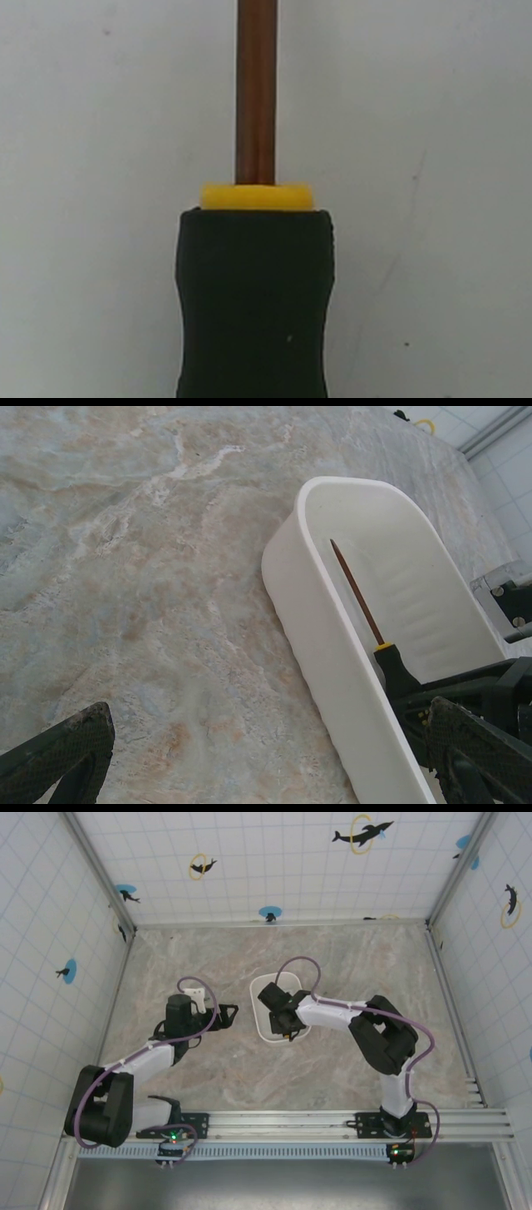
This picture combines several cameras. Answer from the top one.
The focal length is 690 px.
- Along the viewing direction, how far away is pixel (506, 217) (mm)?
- 98 millimetres.
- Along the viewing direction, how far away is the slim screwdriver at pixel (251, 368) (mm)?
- 74 millimetres.
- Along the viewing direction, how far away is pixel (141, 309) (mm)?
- 97 millimetres.
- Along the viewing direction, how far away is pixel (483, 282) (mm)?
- 97 millimetres.
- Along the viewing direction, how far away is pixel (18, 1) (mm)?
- 98 millimetres.
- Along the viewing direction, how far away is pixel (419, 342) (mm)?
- 97 millimetres.
